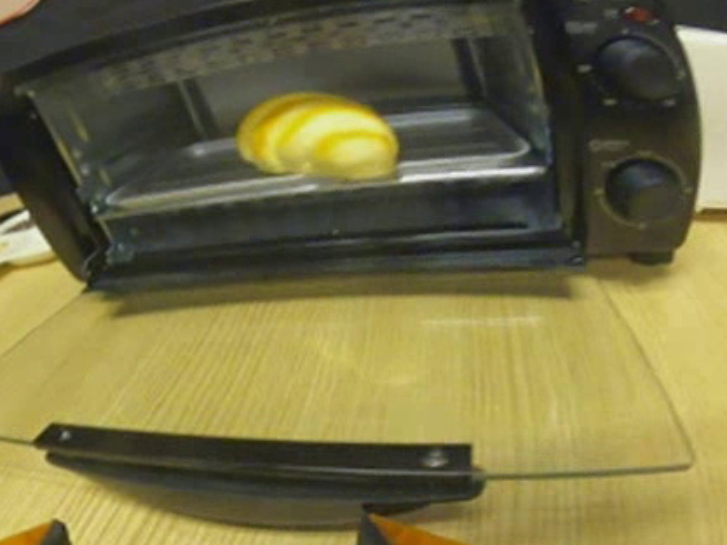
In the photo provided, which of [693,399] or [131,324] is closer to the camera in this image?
[693,399]

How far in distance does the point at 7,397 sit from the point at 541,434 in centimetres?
27.4

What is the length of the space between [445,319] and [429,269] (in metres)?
0.033

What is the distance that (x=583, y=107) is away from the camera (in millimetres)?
235

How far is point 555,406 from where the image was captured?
21.9 centimetres

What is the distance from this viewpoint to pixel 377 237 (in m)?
0.307

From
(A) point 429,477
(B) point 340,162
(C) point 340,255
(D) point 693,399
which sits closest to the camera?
(A) point 429,477

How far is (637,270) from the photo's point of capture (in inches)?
11.85

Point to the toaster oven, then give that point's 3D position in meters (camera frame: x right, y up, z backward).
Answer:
[349,122], at (-0.003, 0.080, -0.258)

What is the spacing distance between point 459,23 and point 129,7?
2.237 feet

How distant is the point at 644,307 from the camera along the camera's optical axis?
0.885ft

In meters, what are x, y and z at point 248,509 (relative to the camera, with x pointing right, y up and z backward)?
(-0.035, -0.090, -0.171)

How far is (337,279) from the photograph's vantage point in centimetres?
32.7

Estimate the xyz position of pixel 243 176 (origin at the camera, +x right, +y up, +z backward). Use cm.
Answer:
(-6.7, 6.4, -32.0)

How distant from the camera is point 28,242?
473mm

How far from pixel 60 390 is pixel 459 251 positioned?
0.230 metres

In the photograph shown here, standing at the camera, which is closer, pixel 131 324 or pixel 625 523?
pixel 625 523

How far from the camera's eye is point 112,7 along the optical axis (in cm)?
71.3
